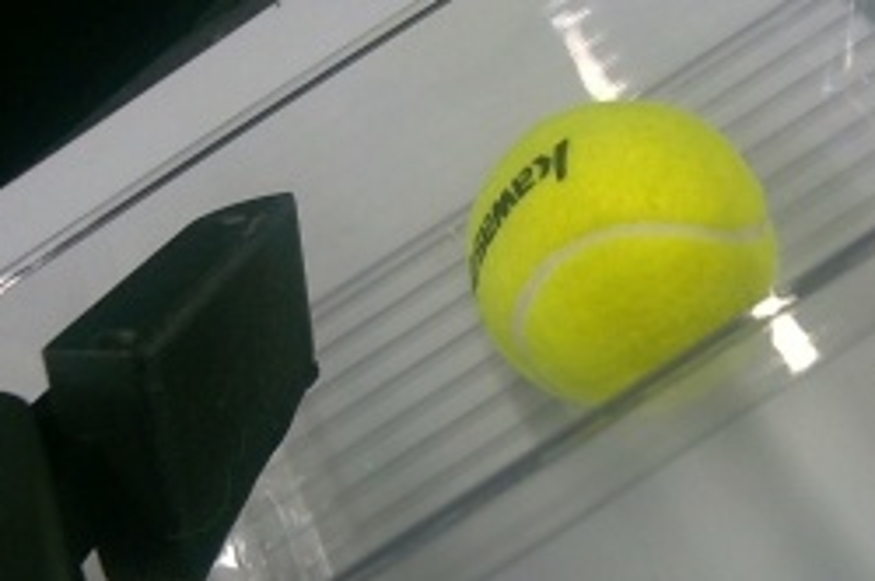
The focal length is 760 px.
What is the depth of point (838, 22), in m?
0.22
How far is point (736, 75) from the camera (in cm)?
22.5
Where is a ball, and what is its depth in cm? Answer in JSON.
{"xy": [621, 253], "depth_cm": 14.1}
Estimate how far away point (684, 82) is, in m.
0.23
